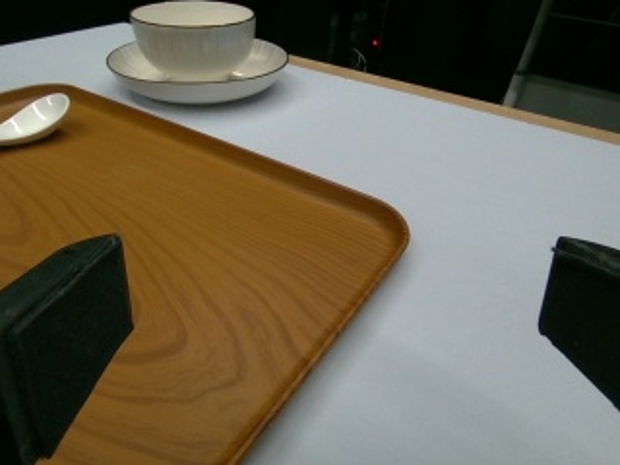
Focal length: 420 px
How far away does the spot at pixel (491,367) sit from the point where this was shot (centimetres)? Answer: 19.7
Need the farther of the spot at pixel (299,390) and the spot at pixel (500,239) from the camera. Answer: spot at pixel (500,239)
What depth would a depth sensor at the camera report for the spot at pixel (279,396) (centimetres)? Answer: 17.5
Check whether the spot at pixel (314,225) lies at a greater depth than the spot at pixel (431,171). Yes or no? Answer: no
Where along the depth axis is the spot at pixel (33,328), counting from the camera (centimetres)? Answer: 5.9
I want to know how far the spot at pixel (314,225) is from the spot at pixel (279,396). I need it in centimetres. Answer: 11.7
